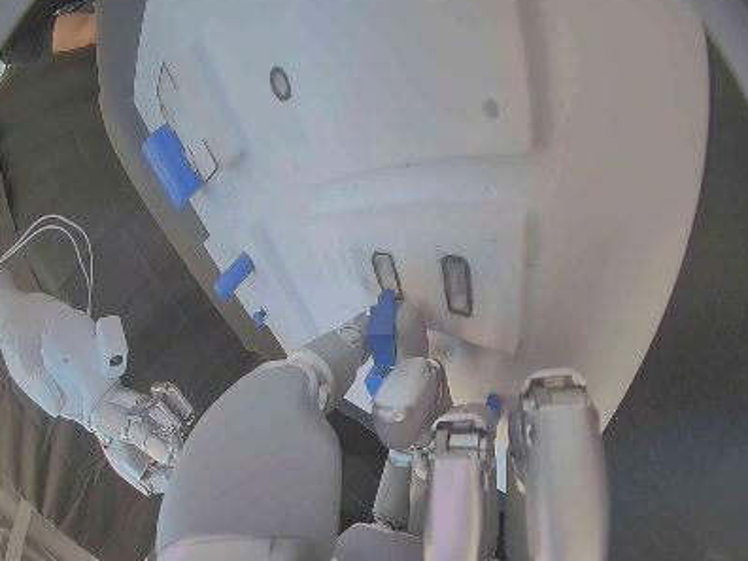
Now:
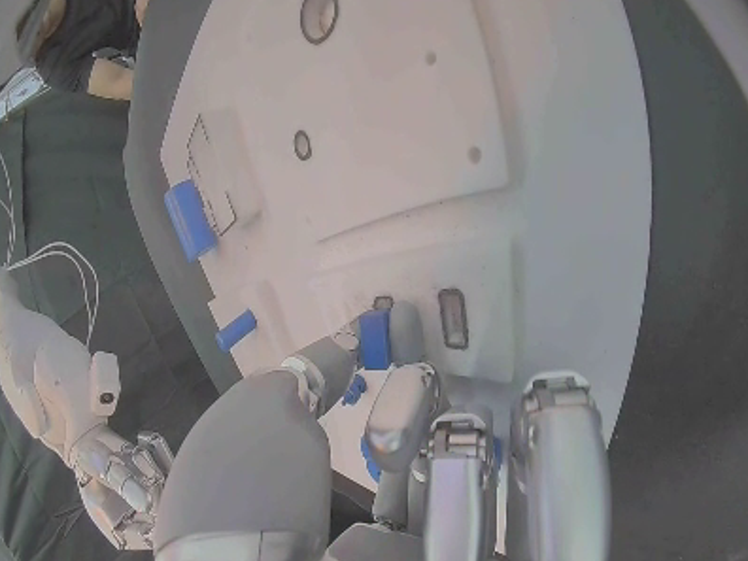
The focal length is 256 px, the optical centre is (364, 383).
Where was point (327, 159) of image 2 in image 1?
[310, 100]
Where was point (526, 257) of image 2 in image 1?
[543, 234]
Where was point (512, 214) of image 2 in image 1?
[532, 183]
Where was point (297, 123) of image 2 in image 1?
[272, 59]
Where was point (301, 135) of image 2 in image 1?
[277, 72]
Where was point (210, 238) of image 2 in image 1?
[196, 183]
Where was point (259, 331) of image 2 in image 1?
[258, 273]
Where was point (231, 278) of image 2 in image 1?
[223, 218]
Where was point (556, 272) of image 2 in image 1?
[576, 257]
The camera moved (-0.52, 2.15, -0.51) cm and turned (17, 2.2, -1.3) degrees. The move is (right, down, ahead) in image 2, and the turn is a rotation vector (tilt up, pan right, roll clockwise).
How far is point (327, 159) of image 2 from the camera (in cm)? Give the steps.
Same point in image 1: (310, 100)
Lens distortion: too large to triangulate
Depth ~ 10.2 cm
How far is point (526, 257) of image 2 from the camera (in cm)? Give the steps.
Same point in image 1: (543, 234)
Lens distortion: too large to triangulate
Depth ~ 8.0 cm
